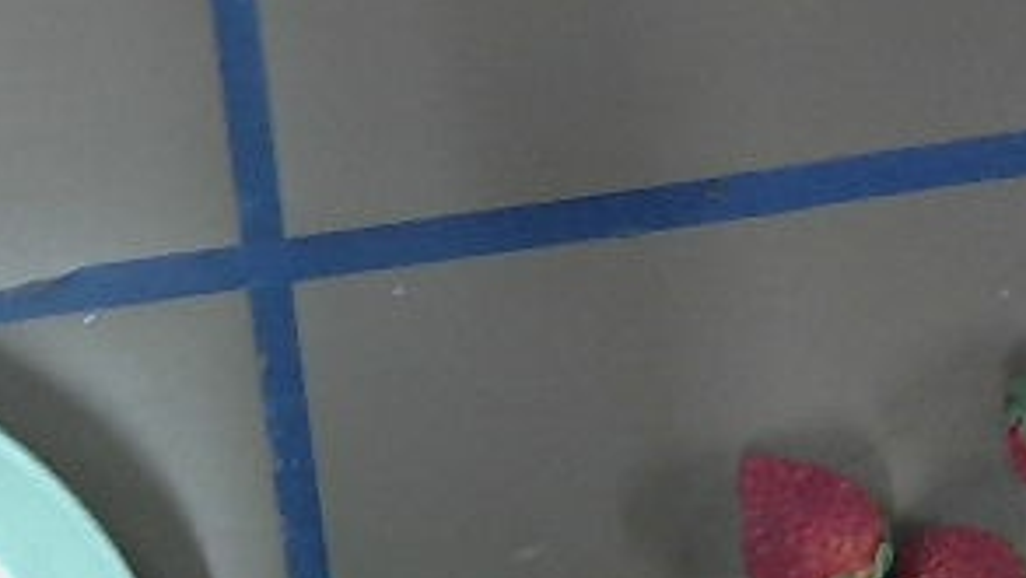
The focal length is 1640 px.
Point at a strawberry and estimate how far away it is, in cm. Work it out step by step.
Pixel: (814, 527)
Endpoints: (744, 535), (887, 535)
Size in the image = 887 - 744 = 143 px
Physical size ≈ 3.0 cm
Depth = focal length × physical size / size in the image = 1640 × 3.0 / 143 = 34.4 cm
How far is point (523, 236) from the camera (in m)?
0.336
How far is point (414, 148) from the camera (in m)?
0.330
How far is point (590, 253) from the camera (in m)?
0.339
